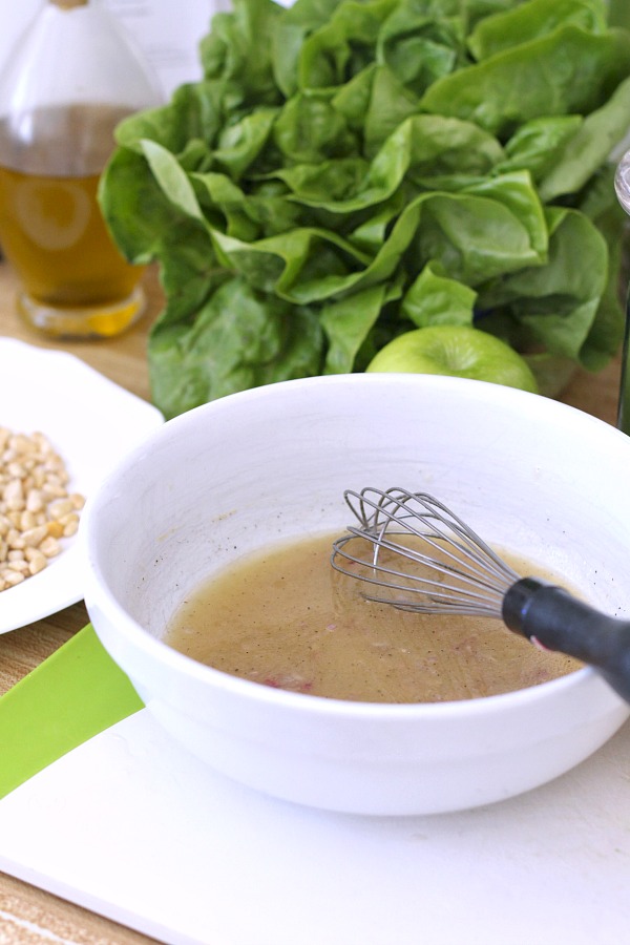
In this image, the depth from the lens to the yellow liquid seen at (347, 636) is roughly 63.1 centimetres.
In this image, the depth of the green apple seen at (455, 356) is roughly 75.7 centimetres.
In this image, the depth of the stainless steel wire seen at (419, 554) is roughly 63.3 centimetres.
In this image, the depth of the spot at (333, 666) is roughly 61.6 centimetres.
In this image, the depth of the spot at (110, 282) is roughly 96.7 centimetres.
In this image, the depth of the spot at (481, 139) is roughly 79.7 centimetres.
